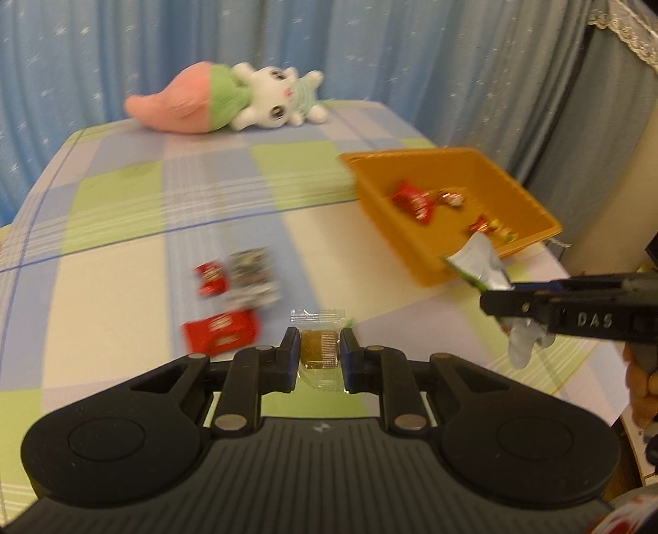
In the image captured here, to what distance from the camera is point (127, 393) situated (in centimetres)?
6.2

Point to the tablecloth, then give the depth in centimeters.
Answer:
[123, 255], 30.2 centimeters

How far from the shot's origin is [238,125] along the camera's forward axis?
50.7 centimetres

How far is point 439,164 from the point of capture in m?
0.443

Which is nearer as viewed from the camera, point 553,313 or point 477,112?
point 553,313

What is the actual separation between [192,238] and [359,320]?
0.208 meters

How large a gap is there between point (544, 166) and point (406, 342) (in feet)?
4.228

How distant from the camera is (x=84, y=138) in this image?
19.20 inches

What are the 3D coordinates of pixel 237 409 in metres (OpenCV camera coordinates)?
(-0.020, 0.035, 0.065)

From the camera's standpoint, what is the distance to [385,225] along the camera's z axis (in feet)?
1.134

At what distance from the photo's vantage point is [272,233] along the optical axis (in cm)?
35.6

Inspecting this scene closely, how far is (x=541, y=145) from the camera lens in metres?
1.040

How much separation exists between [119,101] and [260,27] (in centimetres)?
38.5

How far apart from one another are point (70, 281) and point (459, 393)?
1.239ft

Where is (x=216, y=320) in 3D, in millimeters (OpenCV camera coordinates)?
(-89, 50, 246)

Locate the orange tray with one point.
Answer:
(415, 263)

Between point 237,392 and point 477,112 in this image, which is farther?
point 477,112

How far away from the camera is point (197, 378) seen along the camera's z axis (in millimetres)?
80

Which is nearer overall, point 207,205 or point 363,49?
point 207,205
